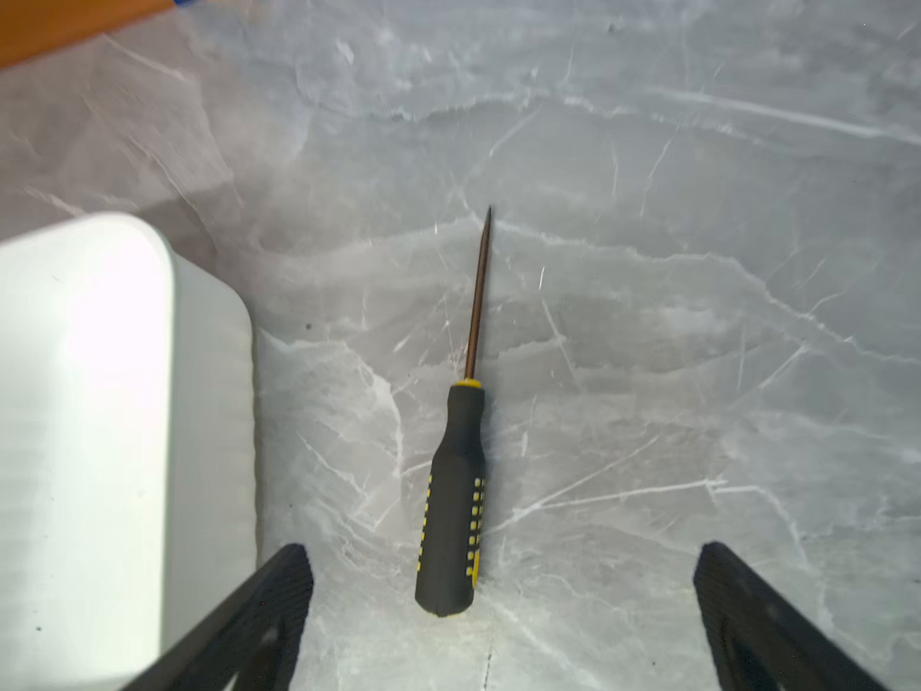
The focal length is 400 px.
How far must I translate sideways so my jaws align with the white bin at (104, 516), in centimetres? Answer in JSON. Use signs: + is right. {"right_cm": -23.1}
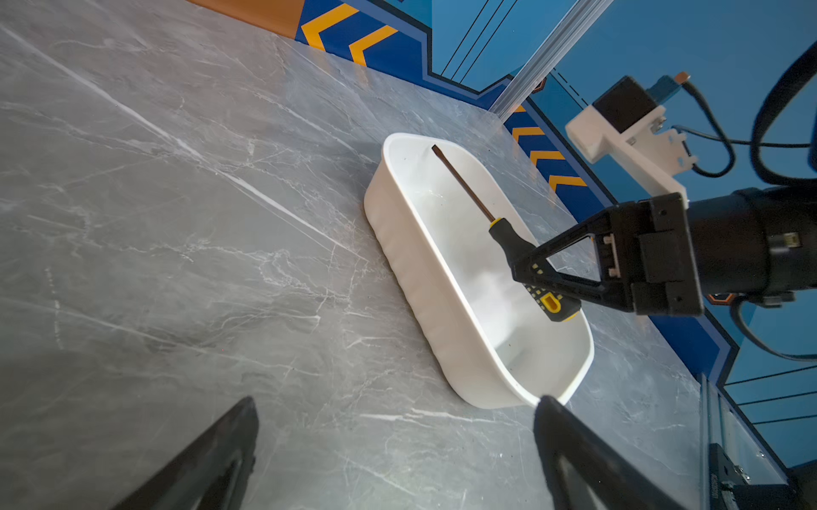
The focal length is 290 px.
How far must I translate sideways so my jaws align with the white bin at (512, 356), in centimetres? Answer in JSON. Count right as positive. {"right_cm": 11.5}
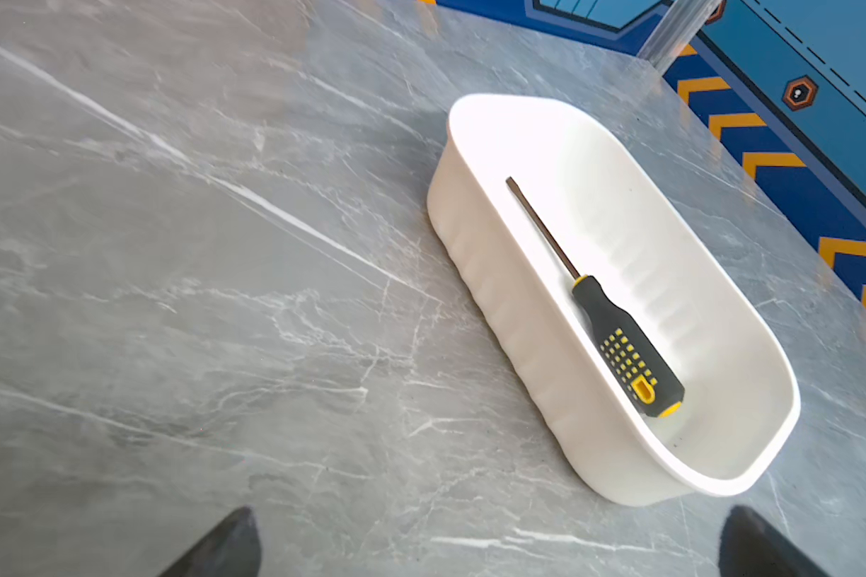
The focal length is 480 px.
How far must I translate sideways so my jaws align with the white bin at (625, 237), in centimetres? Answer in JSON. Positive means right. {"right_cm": 10.2}
